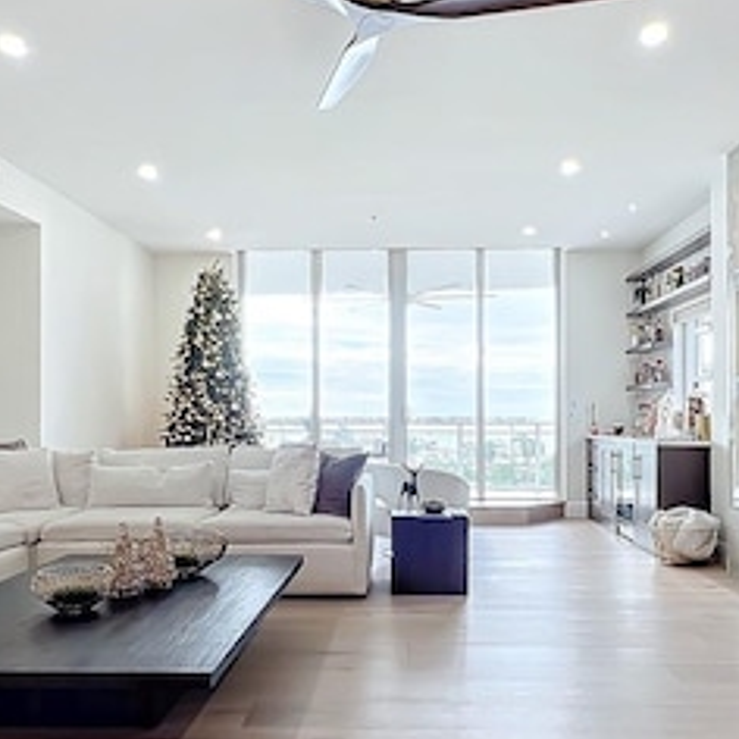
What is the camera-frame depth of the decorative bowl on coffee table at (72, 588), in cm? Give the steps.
Edge pixels: (31, 588), (111, 588)
True size across the view ≈ 28.5 cm
Size in the image = 111 - 31 = 80 px
Focal length ≈ 870 px
Distance from the camera = focal length * true size / size in the image = 870 * 28.5 / 80 = 309.9 cm
